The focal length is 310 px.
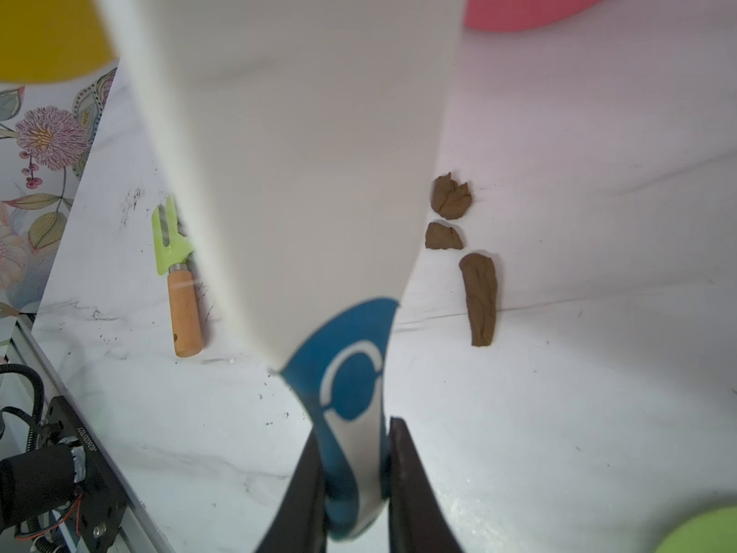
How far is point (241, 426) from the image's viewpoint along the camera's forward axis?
269 mm

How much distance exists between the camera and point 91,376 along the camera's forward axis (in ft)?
1.243

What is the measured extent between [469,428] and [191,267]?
0.966 ft

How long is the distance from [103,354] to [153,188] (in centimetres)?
20.2

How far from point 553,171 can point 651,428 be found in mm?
134

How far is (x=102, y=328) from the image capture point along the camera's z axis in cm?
38.1

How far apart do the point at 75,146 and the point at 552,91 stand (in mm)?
673

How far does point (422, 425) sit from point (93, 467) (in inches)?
15.16

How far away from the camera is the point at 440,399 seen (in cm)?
20.2

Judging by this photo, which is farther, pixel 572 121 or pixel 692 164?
pixel 572 121

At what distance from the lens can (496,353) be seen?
19.2 centimetres

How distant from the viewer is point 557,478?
0.173 m

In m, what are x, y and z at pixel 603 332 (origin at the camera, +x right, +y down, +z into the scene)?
(0.125, 0.027, 0.171)

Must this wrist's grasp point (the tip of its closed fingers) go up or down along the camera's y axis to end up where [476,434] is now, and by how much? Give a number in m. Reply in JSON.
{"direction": "down", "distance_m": 0.040}

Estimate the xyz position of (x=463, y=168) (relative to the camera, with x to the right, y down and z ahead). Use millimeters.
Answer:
(64, -69, 211)

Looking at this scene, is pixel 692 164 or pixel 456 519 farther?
pixel 456 519

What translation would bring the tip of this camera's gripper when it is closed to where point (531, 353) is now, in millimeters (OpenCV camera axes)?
(97, -6, 87)

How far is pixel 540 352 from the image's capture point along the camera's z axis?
0.598ft

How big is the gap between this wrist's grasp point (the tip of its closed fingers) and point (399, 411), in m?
0.123

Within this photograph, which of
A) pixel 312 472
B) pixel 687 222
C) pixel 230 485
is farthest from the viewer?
pixel 230 485

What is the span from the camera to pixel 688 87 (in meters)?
0.167

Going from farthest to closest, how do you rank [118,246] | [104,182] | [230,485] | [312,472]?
[104,182] → [118,246] → [230,485] → [312,472]

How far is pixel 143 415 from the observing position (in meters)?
0.327

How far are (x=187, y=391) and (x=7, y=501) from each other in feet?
0.680

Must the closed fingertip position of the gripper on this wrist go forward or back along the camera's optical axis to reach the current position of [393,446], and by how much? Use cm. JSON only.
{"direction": "back", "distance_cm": 2.1}

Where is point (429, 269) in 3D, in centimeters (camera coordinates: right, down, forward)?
(4.1, -0.5, 21.4)

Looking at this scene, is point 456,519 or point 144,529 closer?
point 456,519
